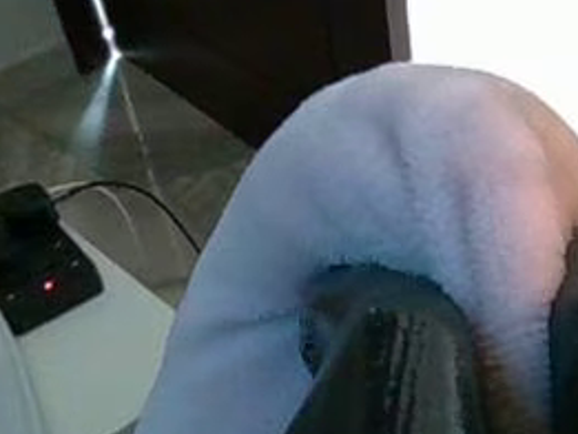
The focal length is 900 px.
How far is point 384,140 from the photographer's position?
9.3 centimetres

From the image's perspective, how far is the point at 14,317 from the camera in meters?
0.831

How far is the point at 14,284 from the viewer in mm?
851

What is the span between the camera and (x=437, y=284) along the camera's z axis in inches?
3.28

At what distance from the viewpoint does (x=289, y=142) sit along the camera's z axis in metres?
0.107

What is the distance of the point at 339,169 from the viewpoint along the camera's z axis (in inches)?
3.80

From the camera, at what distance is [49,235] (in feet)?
2.946

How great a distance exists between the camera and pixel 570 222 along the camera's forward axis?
8.7 cm

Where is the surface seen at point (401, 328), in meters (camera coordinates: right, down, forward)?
(0.009, 0.009, 0.072)

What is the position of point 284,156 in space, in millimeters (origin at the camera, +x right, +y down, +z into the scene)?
(0, -7, 107)

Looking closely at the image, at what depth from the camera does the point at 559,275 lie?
0.263 feet

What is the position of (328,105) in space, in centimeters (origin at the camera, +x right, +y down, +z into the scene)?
(0.5, -1.3, 10.4)

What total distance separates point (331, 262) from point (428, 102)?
0.020 m
